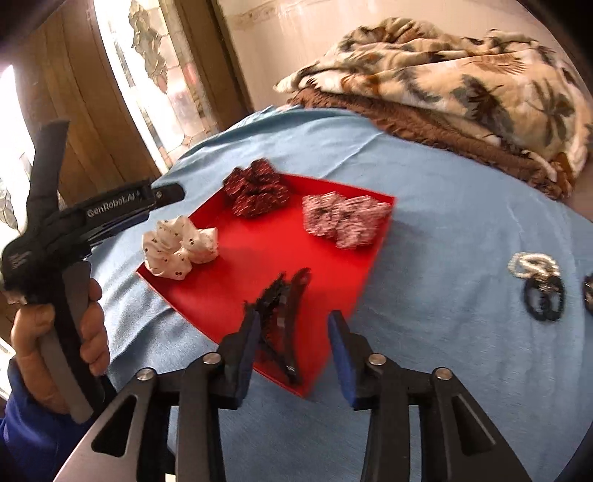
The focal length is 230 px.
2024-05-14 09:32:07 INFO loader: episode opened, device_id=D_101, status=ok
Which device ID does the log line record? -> D_101
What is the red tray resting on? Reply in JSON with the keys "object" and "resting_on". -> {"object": "red tray", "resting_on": "blue cloth"}
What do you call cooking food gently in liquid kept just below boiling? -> Simmering
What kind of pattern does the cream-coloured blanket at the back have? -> Leaves and plants
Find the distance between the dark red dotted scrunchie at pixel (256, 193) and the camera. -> Around 305 mm
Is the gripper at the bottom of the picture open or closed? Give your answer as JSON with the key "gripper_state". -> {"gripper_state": "open"}
